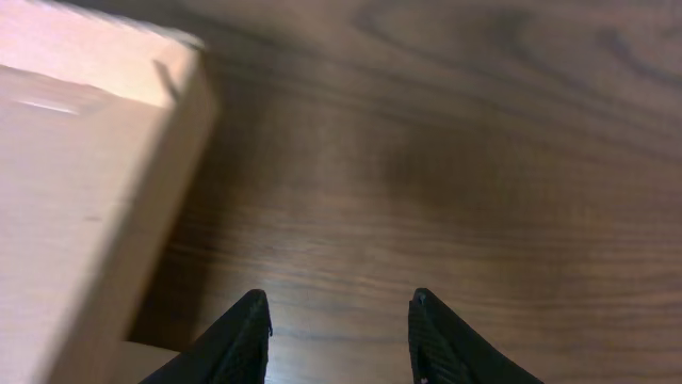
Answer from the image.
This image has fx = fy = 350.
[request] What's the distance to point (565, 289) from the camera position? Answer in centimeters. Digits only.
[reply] 21.2
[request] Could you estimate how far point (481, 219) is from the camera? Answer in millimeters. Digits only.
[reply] 217
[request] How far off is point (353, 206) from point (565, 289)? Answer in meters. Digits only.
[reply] 0.141
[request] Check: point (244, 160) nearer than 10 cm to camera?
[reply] no
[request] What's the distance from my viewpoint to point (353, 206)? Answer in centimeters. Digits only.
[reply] 21.6
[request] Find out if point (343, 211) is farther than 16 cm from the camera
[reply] yes
